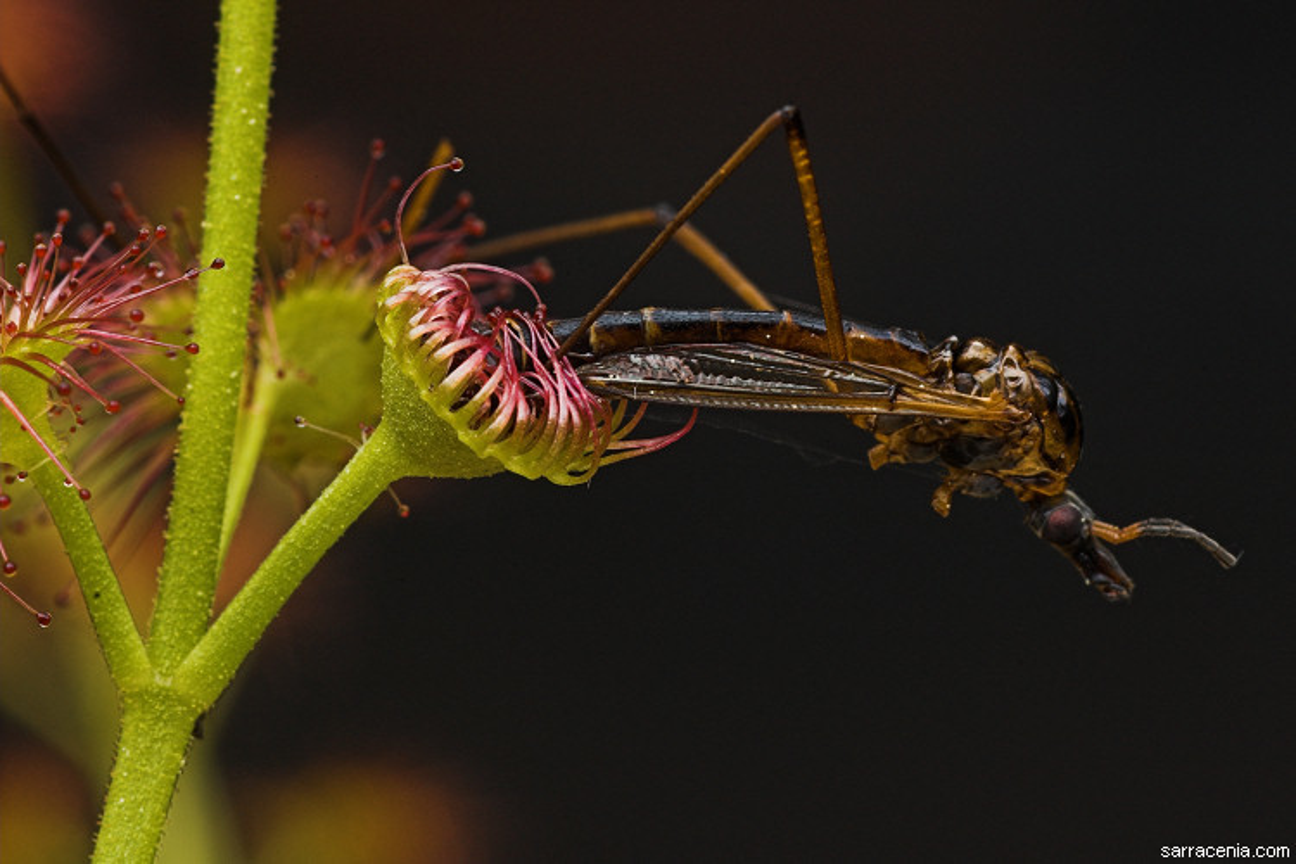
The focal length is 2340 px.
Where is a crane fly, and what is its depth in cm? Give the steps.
Position in the image: (868, 386)
Edges: (619, 282), (1236, 557)
Apparent size = √((1236 − 619)² + (557 − 282)²) = 676 px
Actual size ≈ 1.2 cm
Depth = focal length × actual size ÷ apparent size = 2340 × 1.2 ÷ 676 = 4.2 cm
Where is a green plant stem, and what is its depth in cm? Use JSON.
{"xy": [289, 567], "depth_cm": 3.3}
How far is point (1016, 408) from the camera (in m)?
0.041
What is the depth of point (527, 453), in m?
0.034
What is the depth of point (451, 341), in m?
0.034
